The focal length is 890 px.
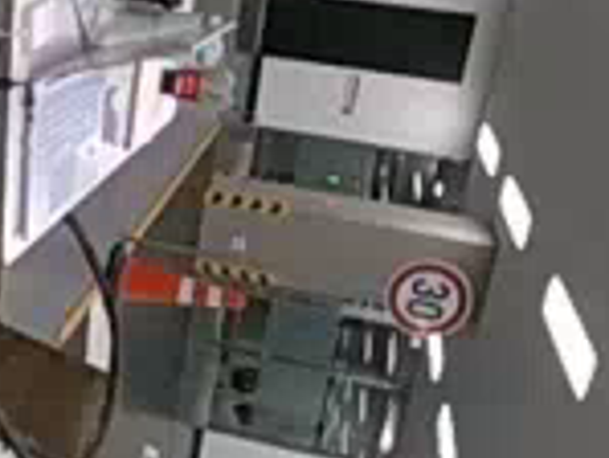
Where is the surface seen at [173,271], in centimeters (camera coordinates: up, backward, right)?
(-25.5, -524.3, -78.0)

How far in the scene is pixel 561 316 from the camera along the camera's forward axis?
593.5cm

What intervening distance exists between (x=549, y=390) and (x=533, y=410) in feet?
0.906

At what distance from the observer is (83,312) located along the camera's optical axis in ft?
16.137

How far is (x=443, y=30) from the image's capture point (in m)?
9.814

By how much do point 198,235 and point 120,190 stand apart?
304.1 cm

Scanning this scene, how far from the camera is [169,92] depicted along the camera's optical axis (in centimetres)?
212.3

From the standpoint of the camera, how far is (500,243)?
8.204 metres

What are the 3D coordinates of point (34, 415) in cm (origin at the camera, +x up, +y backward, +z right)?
(-42.4, -192.7, -60.5)

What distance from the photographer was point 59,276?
14.223 ft

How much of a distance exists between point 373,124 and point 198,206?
2775mm

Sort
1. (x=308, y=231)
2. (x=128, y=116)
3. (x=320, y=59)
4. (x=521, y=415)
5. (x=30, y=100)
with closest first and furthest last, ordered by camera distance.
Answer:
(x=30, y=100), (x=128, y=116), (x=521, y=415), (x=308, y=231), (x=320, y=59)

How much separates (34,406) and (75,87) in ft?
2.951

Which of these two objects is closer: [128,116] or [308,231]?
[128,116]

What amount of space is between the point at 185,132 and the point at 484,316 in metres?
2.964

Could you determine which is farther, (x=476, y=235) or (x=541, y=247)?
(x=476, y=235)

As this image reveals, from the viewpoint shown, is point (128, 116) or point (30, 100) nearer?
point (30, 100)

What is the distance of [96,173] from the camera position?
1.600 meters

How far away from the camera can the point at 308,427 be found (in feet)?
33.629

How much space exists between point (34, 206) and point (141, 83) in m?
0.621

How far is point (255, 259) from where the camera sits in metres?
8.524

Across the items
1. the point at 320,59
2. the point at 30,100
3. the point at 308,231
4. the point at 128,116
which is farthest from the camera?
the point at 320,59

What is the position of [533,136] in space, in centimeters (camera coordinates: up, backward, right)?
(73.3, -771.6, 174.8)
